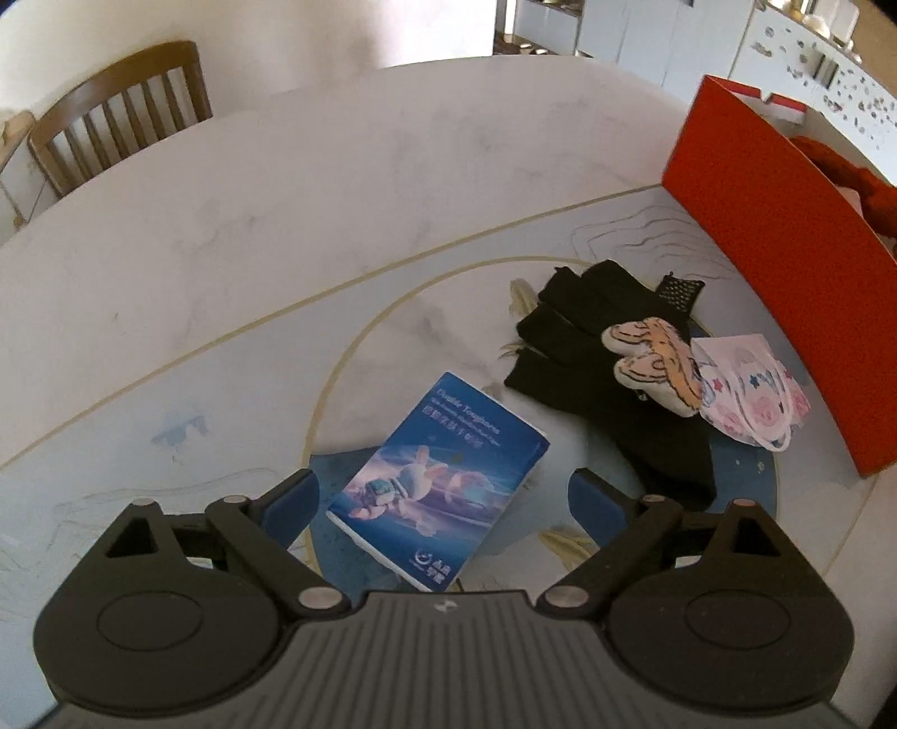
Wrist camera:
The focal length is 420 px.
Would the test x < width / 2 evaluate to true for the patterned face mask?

no

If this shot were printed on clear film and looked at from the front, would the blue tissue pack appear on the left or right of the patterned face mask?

left

